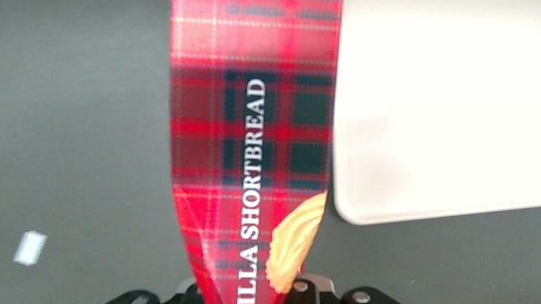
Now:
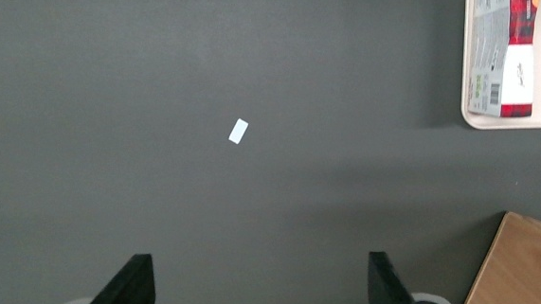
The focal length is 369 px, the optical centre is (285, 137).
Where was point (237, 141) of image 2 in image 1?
[35, 261]
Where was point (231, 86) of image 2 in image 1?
[15, 187]
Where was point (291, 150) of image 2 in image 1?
[116, 265]
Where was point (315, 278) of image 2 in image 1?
out of view
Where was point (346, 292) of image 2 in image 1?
out of view
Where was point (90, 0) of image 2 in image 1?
out of view
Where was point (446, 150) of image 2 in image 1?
[326, 245]
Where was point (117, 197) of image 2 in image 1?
out of view
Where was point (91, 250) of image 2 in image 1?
out of view
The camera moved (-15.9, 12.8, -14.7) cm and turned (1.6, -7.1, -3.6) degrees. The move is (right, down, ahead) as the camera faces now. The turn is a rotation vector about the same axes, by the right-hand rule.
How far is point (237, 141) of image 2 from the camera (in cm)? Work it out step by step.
Match in image 1: (35, 261)
Lens distortion: small
Without the rotation = (35, 261) rotated by (-1.6, 7.1, 3.6) degrees = (88, 250)
Disparity in x = 88 - 237 = -149 px
Pixels from centre = 88 - 285 = -197 px
Depth = (focal length × move right - pixels from centre × move ahead) / disparity = (369 × (-15.9) - (-197) × (-14.7)) / (-149) = (-5867.1 - 2895.9) / (-149) = -8763 / (-149) = 58.8 cm
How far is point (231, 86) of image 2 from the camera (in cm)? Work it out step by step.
Match in image 1: (15, 187)
Lens distortion: small
Without the rotation = (15, 187) rotated by (-1.6, 7.1, 3.6) degrees = (76, 179)
Disparity in x = 76 - 231 = -155 px
Pixels from centre = 76 - 285 = -209 px
Depth = (focal length × move right - pixels from centre × move ahead) / disparity = (369 × (-15.9) - (-209) × (-14.7)) / (-155) = (-5867.1 - 3072.3) / (-155) = -8939.4 / (-155) = 57.7 cm
